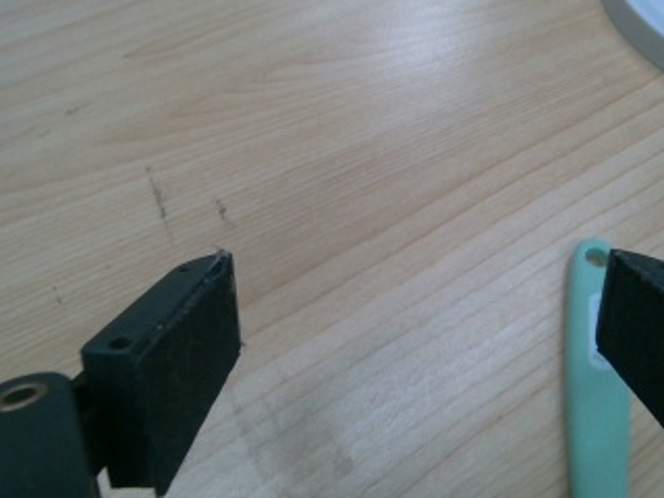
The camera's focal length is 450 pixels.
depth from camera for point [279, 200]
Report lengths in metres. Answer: 0.170 metres from the camera.
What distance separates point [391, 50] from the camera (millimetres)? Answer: About 209 millimetres.
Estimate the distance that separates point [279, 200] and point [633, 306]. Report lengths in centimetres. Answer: That's roughly 12.2 centimetres.
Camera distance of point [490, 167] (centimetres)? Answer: The camera is 16.7 centimetres from point [490, 167].
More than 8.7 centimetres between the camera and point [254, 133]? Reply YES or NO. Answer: YES.
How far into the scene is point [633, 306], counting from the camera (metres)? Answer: I'd say 0.080 metres.
